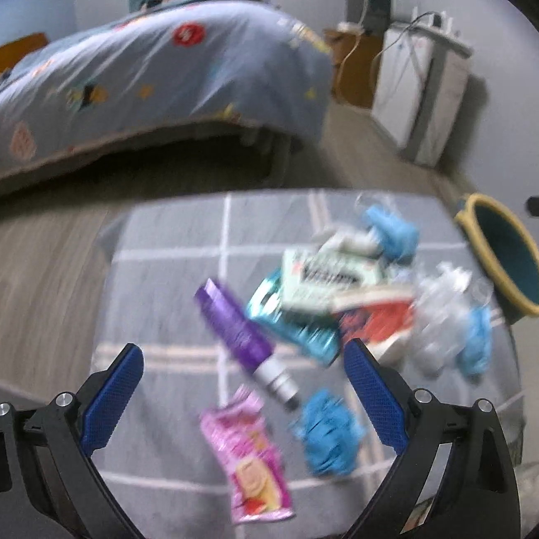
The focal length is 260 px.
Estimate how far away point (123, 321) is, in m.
0.240
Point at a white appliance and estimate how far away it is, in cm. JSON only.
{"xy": [404, 102], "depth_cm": 70.2}
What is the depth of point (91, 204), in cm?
71.1
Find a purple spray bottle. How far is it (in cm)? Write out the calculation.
Location: (243, 337)
Edges: (234, 357), (263, 335)
Apparent size = sqrt((263 - 234)**2 + (357 - 335)**2) = 36 px
Real size ~ 3.1 cm
Distance = focal length * real size / apparent size = 260 * 3.1 / 36 = 22.4 cm
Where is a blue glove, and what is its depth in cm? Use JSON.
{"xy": [330, 433], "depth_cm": 15.5}
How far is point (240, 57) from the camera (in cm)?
41.9
